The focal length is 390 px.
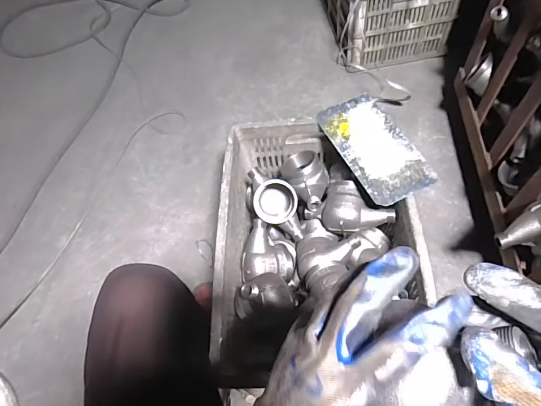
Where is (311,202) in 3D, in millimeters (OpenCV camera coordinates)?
(75, 0, 711)

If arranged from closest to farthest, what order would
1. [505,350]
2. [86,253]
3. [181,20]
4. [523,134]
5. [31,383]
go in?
[505,350] → [523,134] → [31,383] → [86,253] → [181,20]

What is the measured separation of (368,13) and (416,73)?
0.25 metres

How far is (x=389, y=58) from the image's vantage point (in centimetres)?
116.3

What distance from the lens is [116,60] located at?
4.203 ft

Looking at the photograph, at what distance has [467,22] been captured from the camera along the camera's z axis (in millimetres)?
1127

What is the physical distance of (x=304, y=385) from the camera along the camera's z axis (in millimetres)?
220

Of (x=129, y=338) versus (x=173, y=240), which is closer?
(x=129, y=338)

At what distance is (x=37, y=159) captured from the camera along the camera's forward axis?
1.11m

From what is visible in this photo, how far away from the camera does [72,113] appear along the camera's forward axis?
1162 millimetres

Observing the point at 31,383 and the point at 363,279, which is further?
the point at 31,383

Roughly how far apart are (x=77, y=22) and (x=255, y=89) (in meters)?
0.69

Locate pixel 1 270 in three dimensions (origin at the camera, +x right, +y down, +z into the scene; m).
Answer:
(-0.657, 0.164, 0.941)

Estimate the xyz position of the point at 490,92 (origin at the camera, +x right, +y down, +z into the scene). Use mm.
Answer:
(457, -230, 803)

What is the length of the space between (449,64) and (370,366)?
115.5cm

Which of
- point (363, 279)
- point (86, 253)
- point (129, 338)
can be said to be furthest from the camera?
point (86, 253)

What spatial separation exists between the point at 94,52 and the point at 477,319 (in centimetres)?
138.0

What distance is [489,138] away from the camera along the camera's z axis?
85.1 cm

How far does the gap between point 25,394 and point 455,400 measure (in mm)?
876

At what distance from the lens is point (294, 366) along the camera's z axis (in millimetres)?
239

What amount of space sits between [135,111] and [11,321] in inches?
25.44

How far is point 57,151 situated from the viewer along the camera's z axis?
1.12 meters

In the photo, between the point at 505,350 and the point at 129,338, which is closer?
the point at 505,350
